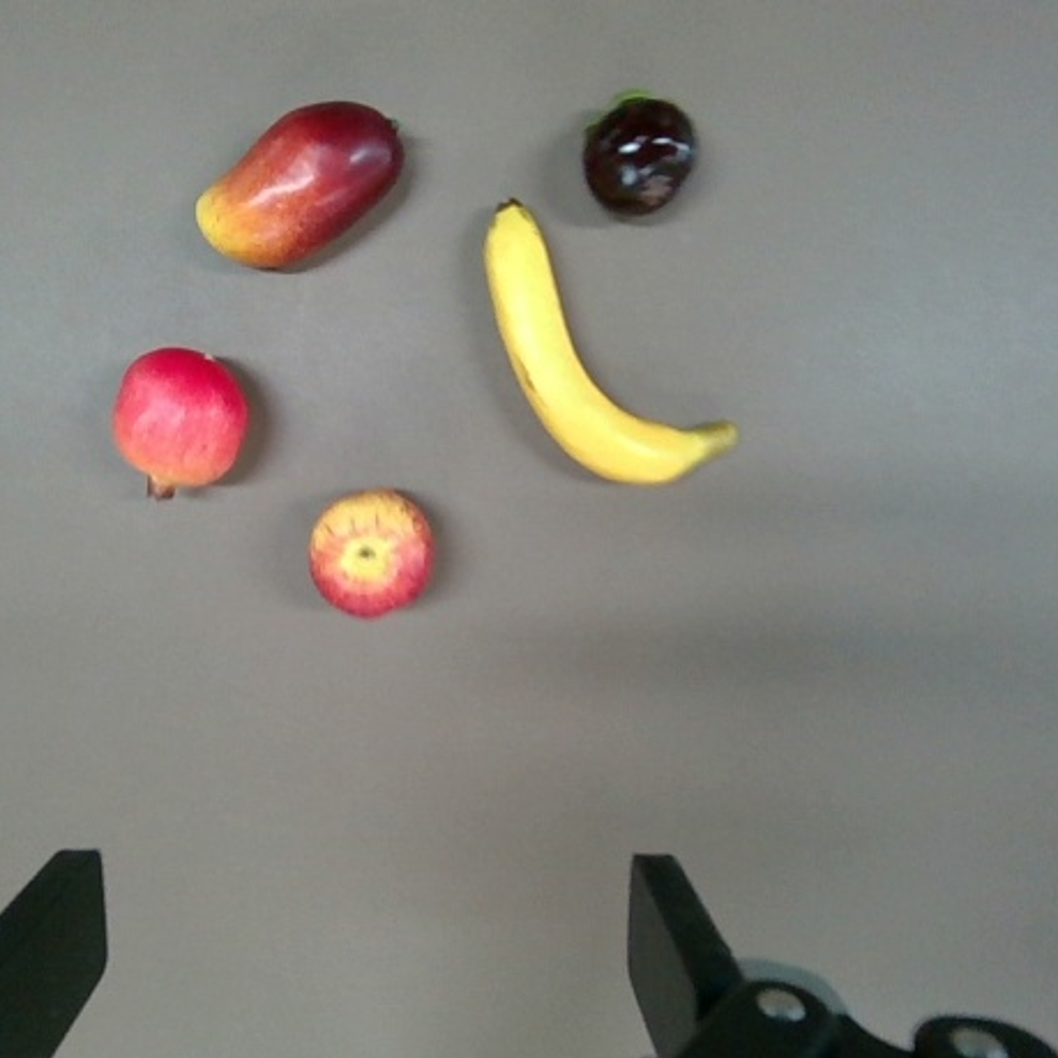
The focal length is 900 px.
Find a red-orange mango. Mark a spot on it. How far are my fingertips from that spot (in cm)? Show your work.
Where the fingertips would meet: at (366, 900), depth ~ 16.4 cm
Red-orange mango: at (298, 185), depth ~ 48.1 cm
Forward = object depth - fingertip depth = 48.1 - 16.4 = 31.7 cm
Right of the fingertips ~ -5.7 cm
Down from the fingertips ~ -26.6 cm
Straight-line distance = sqrt(forward**2 + right**2 + down**2) = sqrt(31.7**2 + (-5.7)**2 + (-26.6)**2) = 41.8 cm
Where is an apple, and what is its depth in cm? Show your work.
Location: (372, 554)
Edges: (310, 553), (434, 553)
Size in pixels = 434 - 310 = 124 px
Actual size ~ 7.1 cm
Depth = focal length * actual size / size in pixels = 900 * 7.1 / 124 = 51.5 cm
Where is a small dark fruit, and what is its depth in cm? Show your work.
Location: (641, 157)
Edges: (584, 156), (694, 156)
Size in pixels = 694 - 584 = 110 px
Actual size ~ 5.8 cm
Depth = focal length * actual size / size in pixels = 900 * 5.8 / 110 = 47.5 cm
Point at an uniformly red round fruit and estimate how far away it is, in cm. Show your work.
Location: (178, 420)
Edges: (157, 349), (203, 487)
Size in pixels = sqrt((203 - 157)**2 + (487 - 349)**2) = 145 px
Actual size ~ 8.0 cm
Depth = focal length * actual size / size in pixels = 900 * 8.0 / 145 = 49.7 cm
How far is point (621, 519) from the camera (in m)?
0.553
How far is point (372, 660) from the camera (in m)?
0.579
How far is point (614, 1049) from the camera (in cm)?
61.5
